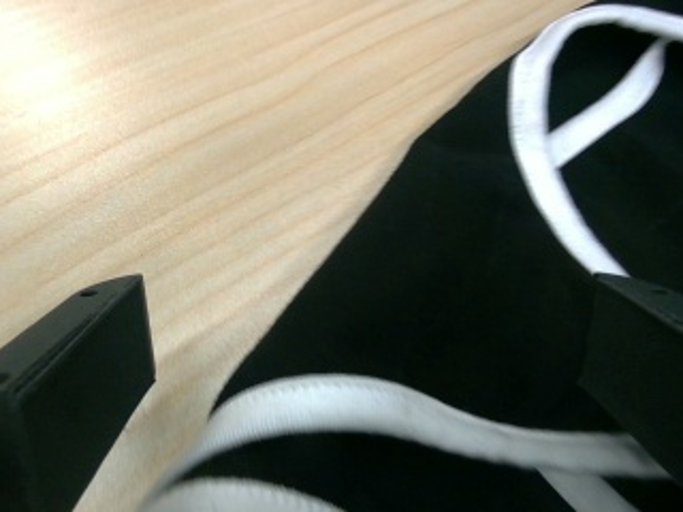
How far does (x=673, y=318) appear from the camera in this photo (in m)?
0.072

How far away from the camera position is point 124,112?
0.146 metres

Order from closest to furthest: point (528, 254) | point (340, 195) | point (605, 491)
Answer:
point (605, 491), point (528, 254), point (340, 195)

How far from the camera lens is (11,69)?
0.149m

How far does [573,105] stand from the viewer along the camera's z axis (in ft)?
0.506

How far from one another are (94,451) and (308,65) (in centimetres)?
13.7

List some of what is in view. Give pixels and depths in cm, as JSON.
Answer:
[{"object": "white strap", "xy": [389, 406], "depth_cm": 9.3}]

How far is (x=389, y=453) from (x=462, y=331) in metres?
0.030

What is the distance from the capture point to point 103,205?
131 mm

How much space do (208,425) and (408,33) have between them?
6.06 inches

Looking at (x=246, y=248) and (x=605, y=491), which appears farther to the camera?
(x=246, y=248)

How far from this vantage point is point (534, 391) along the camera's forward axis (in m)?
0.098

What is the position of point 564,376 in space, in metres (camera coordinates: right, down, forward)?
(0.047, 0.025, 0.099)

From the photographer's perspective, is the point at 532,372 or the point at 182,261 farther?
the point at 182,261

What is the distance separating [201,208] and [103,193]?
2.9 centimetres

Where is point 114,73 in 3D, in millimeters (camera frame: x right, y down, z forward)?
(-76, -61, 153)

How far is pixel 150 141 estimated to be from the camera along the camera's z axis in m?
0.142

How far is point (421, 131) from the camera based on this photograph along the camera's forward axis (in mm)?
154
